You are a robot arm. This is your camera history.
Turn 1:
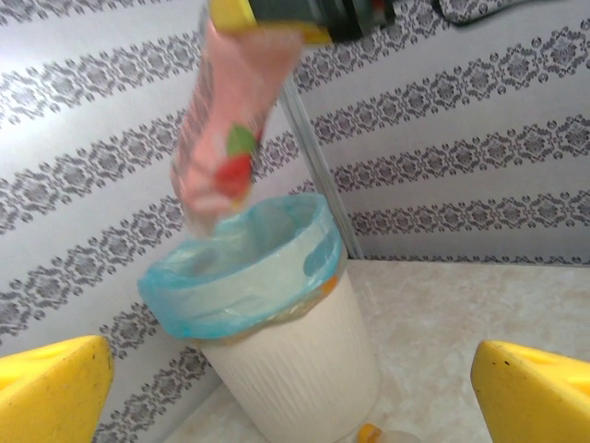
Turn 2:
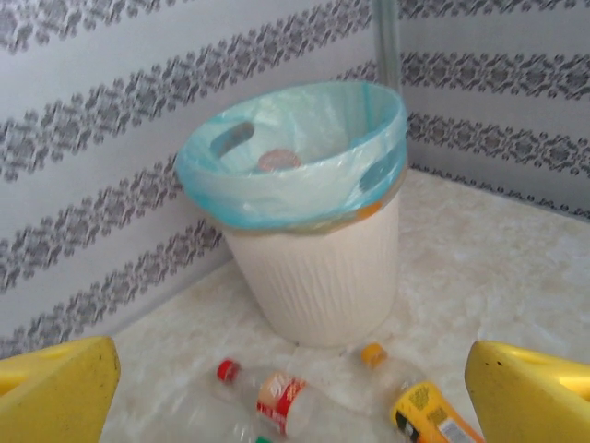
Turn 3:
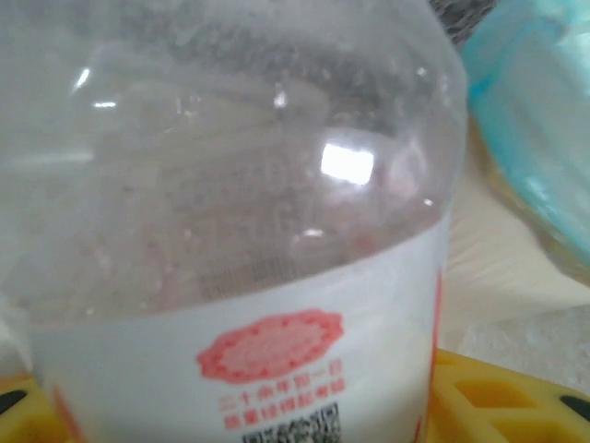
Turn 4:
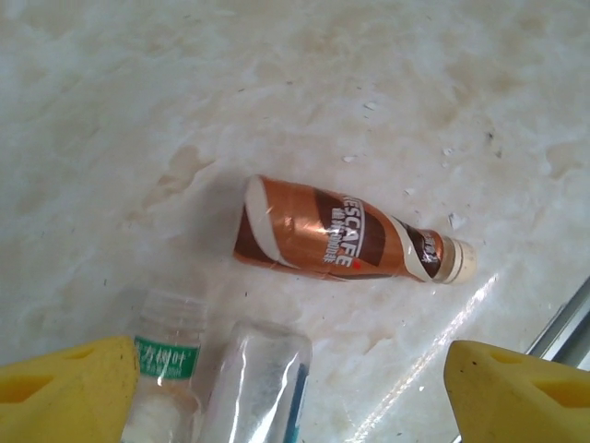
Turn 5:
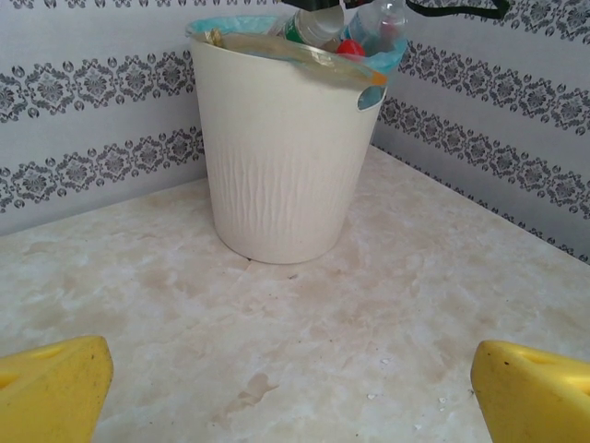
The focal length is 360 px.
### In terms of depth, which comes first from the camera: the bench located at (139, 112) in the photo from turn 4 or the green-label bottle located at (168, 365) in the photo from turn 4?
the green-label bottle

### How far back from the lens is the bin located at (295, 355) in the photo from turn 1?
44.2 cm

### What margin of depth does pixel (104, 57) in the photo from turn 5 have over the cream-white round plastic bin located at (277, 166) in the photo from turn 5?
9.7 cm

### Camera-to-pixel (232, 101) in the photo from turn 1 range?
24.5 cm

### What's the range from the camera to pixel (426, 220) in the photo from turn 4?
27.9 cm

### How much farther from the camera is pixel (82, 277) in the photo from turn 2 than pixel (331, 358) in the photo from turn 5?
13.6 cm

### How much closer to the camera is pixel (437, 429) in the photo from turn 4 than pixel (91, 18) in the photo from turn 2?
22.0 cm

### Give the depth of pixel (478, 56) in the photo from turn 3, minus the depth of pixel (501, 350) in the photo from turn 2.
17.3 cm

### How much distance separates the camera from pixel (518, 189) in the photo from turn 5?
73.7 cm

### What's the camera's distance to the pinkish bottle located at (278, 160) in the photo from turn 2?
55.0 cm

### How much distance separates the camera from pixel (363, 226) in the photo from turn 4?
21.8 cm

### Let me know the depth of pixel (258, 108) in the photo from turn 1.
25.6 cm

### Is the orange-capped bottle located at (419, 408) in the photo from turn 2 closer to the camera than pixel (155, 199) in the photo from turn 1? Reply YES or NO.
YES

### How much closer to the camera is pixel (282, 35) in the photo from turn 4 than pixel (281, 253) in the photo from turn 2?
9.4 cm

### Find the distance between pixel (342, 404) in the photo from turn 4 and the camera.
24.9 cm

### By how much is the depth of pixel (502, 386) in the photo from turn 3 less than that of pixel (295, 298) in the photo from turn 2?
38.1 cm

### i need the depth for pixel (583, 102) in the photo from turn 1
55.3 cm

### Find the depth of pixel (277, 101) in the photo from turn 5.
37.6 cm

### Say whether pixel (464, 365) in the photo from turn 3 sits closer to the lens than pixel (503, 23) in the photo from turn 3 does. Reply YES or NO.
YES

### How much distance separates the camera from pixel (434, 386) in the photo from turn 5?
42.0 cm

